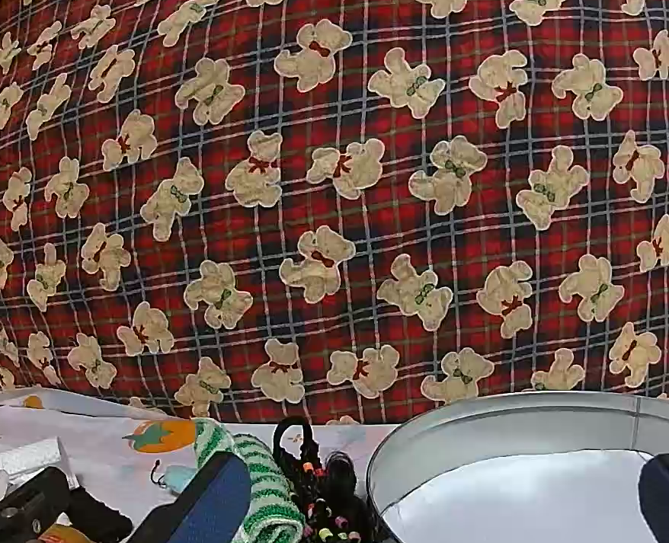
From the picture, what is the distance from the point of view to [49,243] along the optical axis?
0.498 m

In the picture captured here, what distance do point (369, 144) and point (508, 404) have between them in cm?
26.9

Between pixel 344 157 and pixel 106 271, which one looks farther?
pixel 106 271

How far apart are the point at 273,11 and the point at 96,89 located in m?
0.222

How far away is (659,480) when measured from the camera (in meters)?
0.077

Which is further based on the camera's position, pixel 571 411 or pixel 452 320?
pixel 452 320

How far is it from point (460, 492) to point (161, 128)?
44.9 centimetres

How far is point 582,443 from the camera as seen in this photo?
34.3 centimetres

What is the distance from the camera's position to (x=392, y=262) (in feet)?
1.456

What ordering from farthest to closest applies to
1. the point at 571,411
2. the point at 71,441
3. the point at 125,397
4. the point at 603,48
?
the point at 125,397
the point at 71,441
the point at 603,48
the point at 571,411

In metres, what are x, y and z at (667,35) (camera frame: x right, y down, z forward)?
(0.341, -0.278, 0.371)

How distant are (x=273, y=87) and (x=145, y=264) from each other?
22.3 centimetres

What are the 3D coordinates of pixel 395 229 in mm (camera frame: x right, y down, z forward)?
(56, -39, 435)

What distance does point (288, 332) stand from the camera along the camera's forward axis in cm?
46.7

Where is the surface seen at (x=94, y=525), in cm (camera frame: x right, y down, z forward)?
(-18.7, 17.2, 27.3)

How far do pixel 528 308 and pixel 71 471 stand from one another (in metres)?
0.472

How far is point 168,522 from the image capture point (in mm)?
81

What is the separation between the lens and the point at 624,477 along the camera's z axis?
0.945 ft

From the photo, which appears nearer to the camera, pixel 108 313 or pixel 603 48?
pixel 603 48

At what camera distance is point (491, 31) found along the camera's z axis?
1.340 feet

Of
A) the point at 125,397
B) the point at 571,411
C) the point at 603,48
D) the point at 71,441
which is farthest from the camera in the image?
the point at 125,397

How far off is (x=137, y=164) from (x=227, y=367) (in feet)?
0.784

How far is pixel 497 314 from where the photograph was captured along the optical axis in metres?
0.445
